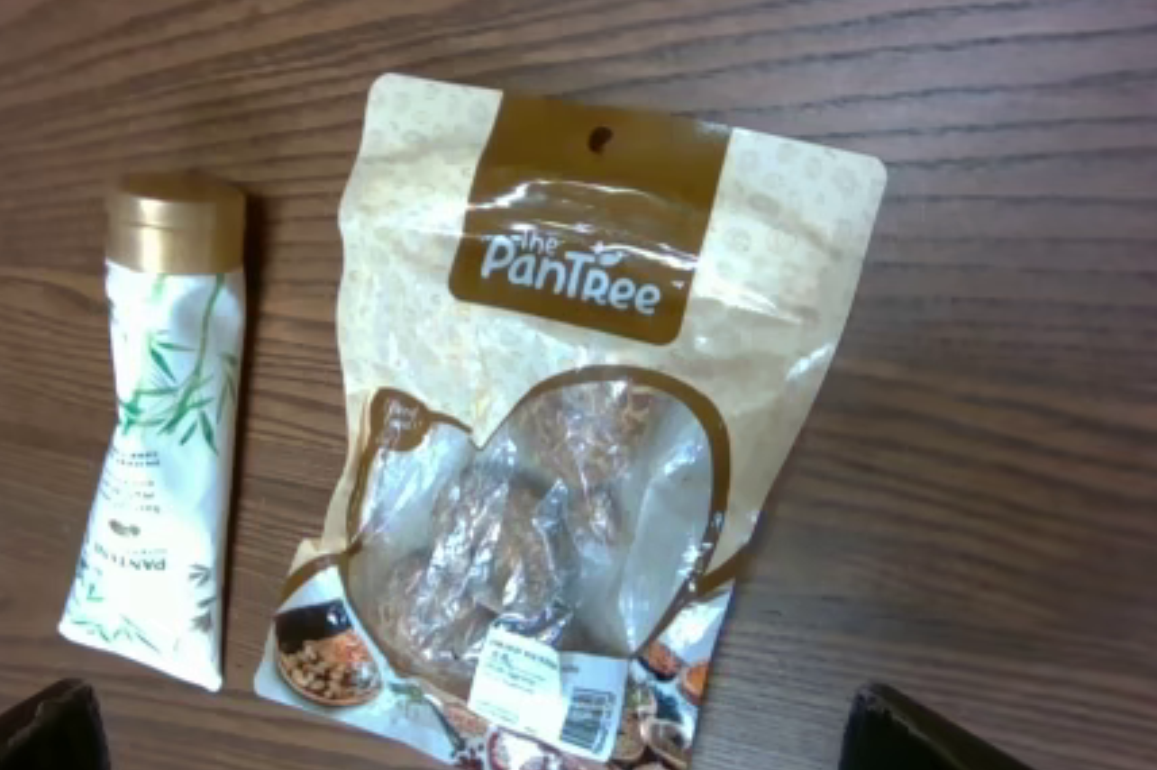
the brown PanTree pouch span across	14.0cm
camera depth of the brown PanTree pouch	25.7cm
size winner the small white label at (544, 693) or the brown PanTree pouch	The brown PanTree pouch
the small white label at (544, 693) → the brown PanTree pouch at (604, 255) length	14.1cm
